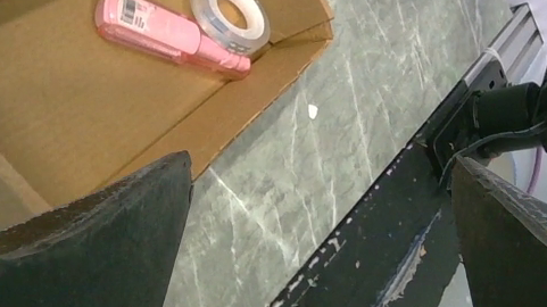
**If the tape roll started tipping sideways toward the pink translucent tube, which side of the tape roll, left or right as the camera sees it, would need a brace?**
left

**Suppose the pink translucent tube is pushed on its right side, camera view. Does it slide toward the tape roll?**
no

